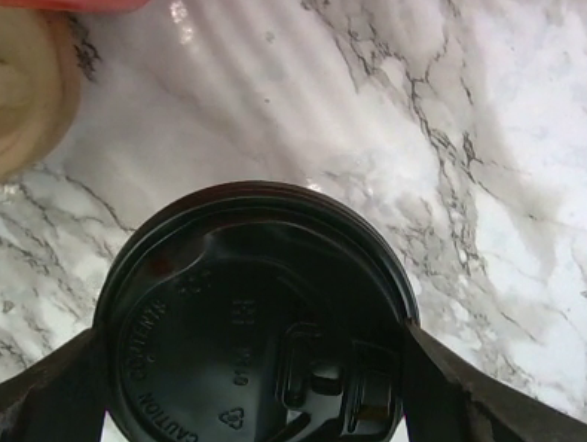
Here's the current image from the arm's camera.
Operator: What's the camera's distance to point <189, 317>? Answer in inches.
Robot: Roughly 5.9 in
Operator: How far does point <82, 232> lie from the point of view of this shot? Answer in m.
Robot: Roughly 0.278 m
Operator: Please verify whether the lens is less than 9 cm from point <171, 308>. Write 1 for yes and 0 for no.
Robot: 0
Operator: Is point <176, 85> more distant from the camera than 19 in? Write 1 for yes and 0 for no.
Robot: 0
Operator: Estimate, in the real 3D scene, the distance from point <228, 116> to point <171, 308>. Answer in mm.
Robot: Roughly 145 mm
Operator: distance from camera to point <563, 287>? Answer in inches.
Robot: Roughly 12.1 in
